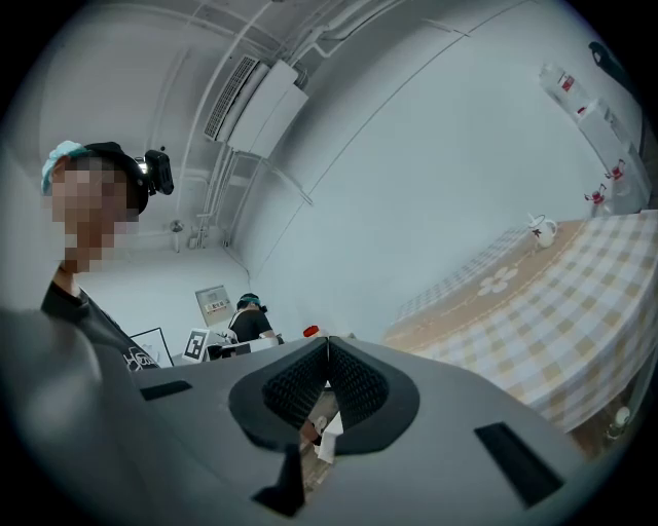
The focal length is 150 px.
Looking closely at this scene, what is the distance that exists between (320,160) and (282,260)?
3.155 feet

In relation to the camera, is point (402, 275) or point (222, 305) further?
point (222, 305)

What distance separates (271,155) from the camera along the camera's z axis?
53.59 inches

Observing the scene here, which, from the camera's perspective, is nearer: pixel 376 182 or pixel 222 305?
pixel 376 182

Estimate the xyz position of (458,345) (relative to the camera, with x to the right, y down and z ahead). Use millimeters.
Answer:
(354, 233, 325)

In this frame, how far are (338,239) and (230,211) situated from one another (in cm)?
138.3

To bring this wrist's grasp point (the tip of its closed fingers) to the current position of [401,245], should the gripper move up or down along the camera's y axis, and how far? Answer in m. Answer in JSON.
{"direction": "up", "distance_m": 0.161}

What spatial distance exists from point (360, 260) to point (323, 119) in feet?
4.055

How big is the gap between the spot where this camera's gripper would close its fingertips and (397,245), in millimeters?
988

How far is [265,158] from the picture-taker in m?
1.320

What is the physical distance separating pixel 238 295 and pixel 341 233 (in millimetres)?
1397

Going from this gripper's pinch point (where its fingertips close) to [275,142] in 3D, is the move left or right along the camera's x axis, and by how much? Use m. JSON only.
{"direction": "left", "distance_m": 0.476}

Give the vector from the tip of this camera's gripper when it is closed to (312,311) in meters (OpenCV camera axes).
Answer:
(-0.158, 0.415, 1.291)

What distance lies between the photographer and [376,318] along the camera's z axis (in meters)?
1.110

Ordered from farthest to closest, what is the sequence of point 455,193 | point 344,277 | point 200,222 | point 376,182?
point 200,222
point 344,277
point 376,182
point 455,193

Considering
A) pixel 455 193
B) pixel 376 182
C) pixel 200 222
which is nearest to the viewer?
pixel 455 193

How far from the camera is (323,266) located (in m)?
1.264

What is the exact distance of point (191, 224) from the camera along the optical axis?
134.9 cm

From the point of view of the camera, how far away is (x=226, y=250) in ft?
5.886

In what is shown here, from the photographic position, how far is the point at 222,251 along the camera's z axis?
1.751 meters

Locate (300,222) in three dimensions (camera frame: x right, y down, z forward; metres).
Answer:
(-0.252, -0.339, 1.308)

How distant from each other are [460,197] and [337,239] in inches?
33.99

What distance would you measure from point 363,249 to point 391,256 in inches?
7.87

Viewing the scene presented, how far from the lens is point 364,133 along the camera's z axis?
3.039 feet

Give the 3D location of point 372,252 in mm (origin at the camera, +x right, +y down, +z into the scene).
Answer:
(299, -65, 1057)

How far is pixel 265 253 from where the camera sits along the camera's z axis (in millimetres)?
1583

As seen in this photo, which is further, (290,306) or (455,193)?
(290,306)
